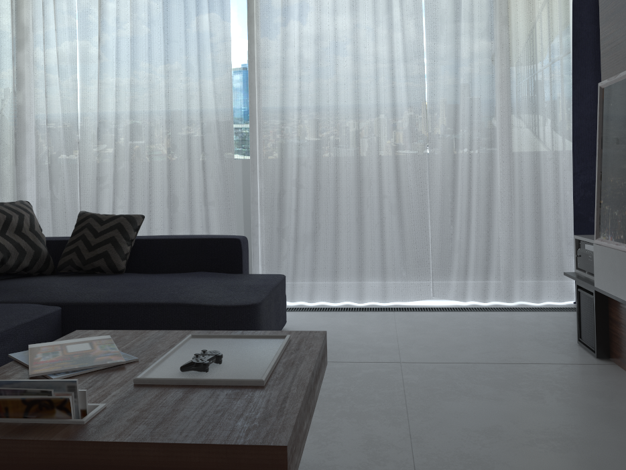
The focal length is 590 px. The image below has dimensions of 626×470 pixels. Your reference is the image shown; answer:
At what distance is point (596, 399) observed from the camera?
217 cm

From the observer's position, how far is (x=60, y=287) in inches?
111

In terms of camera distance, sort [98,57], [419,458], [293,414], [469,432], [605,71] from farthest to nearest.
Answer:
[98,57] → [605,71] → [469,432] → [419,458] → [293,414]

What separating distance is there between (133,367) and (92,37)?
3249 millimetres

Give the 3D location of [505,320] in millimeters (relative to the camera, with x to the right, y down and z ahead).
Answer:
(1088, 478, 3416)

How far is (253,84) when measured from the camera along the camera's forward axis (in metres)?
4.02

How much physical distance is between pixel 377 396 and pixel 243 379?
39.9 inches

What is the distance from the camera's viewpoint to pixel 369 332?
10.5 feet

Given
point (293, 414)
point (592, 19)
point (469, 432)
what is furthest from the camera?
point (592, 19)

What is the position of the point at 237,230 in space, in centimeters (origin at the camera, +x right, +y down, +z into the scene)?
(-53, -4, 415)

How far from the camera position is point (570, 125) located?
3696mm

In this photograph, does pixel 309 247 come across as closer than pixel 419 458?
No

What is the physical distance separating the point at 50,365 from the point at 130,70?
9.69 feet

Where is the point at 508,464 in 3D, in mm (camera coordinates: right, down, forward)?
(542, 631, 1709)

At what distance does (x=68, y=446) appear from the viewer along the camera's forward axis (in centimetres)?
109

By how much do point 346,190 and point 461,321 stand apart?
1.12 m

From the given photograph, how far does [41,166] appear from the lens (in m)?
4.16

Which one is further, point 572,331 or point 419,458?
point 572,331

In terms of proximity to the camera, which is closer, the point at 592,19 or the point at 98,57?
the point at 592,19

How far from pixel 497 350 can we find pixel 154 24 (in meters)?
3.03

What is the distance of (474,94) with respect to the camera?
12.3 feet

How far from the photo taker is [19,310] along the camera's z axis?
2.46 m

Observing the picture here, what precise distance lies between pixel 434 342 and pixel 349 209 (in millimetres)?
1237
